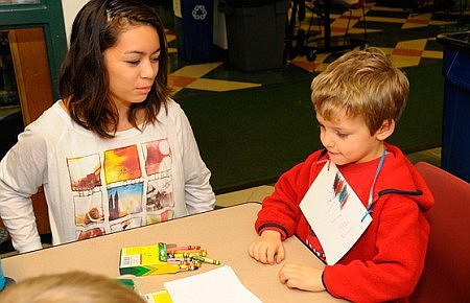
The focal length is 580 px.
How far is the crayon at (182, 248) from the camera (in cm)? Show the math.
Edge pixels: (167, 248), (200, 246)
Physical size ≈ 8.1 cm
Size in pixels = √((200 - 167)² + (248 - 246)²) = 33 px
Distance from the camera = focal length × physical size / size in pixels = 580 × 8.1 / 33 = 142.4 cm
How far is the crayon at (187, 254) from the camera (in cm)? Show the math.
Edge pixels: (167, 255), (207, 253)
Physical size ≈ 9.2 cm
Size in pixels = √((207 - 167)² + (255 - 253)²) = 40 px
Distance from the camera = focal length × physical size / size in pixels = 580 × 9.2 / 40 = 133.4 cm
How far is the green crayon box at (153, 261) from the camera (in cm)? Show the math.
Edge pixels: (119, 273), (179, 267)
Physical size ≈ 13.7 cm
Size in pixels = √((179 - 119)² + (273 - 267)²) = 60 px
Distance from the camera = focal length × physical size / size in pixels = 580 × 13.7 / 60 = 132.4 cm
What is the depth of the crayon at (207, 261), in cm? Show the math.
Edge pixels: (191, 257), (221, 263)
Physical size ≈ 7.1 cm
Size in pixels = √((221 - 191)² + (263 - 257)²) = 31 px
Distance from the camera = focal length × physical size / size in pixels = 580 × 7.1 / 31 = 132.8 cm
